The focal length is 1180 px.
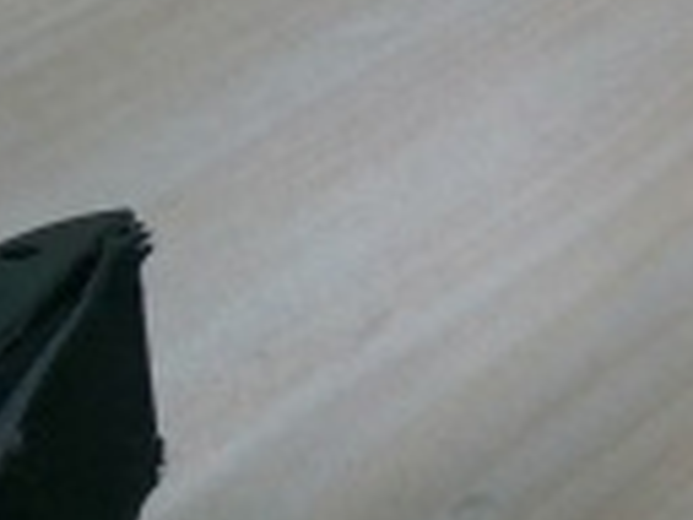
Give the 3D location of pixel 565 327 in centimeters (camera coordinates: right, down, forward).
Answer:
(2.8, 0.9, 14.7)

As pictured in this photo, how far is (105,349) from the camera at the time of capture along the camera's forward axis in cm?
8.9

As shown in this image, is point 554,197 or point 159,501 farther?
point 554,197

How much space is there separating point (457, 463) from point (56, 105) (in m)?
0.07

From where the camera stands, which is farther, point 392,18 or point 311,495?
point 392,18

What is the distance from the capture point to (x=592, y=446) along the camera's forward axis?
5.51 inches

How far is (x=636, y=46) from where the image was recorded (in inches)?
6.72

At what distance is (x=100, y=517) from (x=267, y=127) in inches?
2.98

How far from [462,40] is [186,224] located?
49 mm

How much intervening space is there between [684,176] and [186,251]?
0.07 meters

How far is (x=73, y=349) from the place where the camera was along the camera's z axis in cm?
8.3

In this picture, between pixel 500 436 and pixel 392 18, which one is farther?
pixel 392 18

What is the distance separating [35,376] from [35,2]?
0.09 m

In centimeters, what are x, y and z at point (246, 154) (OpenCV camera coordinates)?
(-1.2, -1.4, 15.3)

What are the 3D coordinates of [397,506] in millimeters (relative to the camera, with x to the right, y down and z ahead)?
(6, 27, 134)

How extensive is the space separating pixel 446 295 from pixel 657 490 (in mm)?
35

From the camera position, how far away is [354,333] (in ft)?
0.47

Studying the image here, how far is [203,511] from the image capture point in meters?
0.13

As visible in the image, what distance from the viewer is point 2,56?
155 millimetres

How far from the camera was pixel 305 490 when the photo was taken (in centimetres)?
13.3

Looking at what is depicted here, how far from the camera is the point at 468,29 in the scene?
0.17 m
